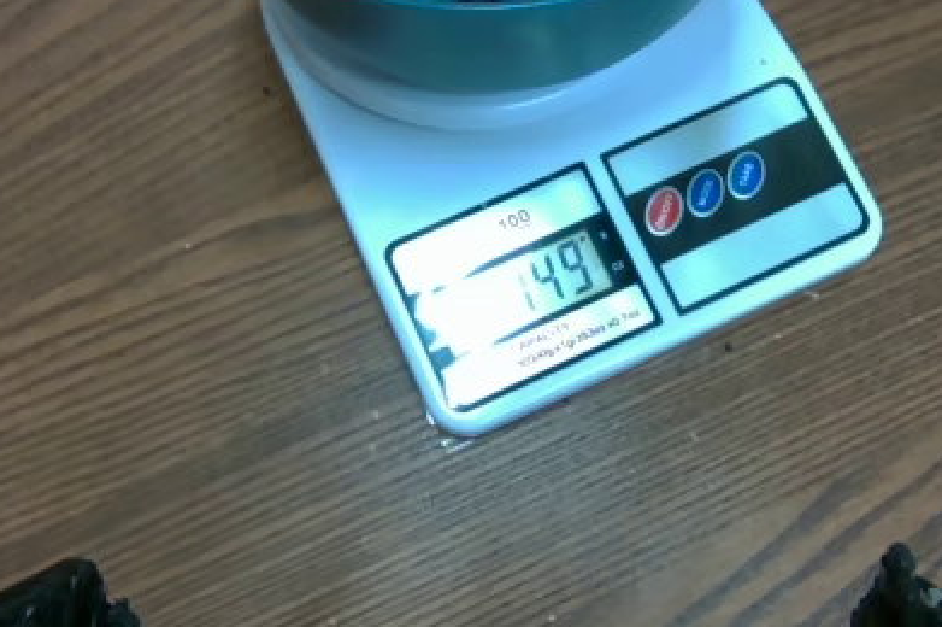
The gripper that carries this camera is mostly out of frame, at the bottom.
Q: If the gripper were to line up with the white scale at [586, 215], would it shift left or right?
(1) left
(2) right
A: 2
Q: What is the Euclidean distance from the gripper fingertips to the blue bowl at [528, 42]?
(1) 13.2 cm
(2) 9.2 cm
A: 1
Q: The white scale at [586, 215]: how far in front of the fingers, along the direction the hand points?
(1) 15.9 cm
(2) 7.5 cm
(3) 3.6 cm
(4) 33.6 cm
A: 1
